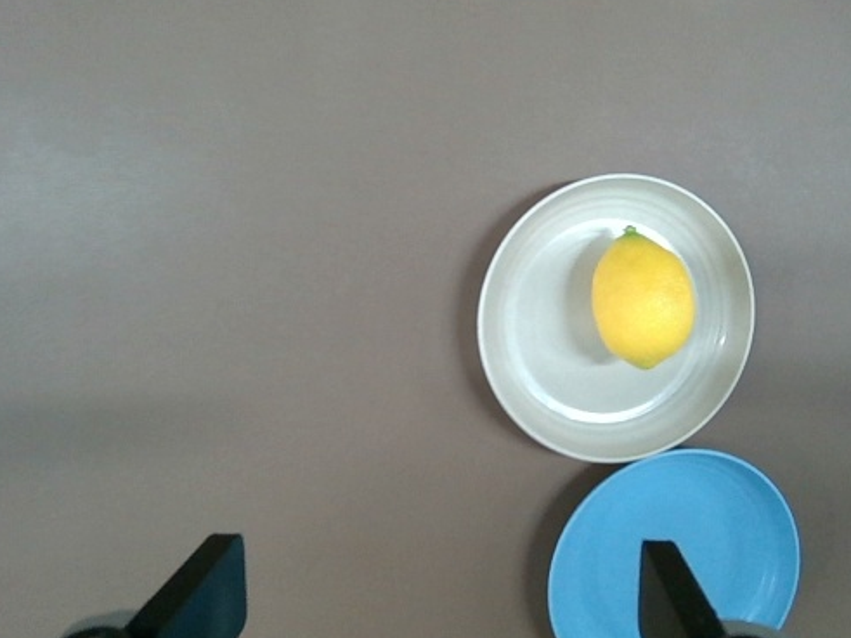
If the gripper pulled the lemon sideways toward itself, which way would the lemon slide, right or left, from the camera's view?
Left
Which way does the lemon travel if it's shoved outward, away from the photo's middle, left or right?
Right
